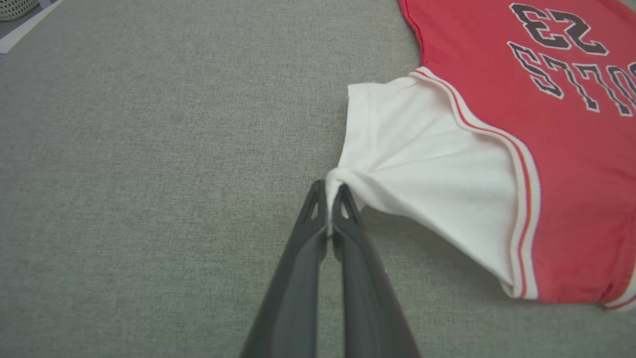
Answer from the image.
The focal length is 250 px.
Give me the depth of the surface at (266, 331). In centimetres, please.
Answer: 5.3
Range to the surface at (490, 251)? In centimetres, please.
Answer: 12.7
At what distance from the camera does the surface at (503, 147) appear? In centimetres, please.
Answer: 14.4
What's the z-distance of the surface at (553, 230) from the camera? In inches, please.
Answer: 5.3
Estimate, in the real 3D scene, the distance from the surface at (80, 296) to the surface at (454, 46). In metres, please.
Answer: 0.303
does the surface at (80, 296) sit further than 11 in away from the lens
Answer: Nope
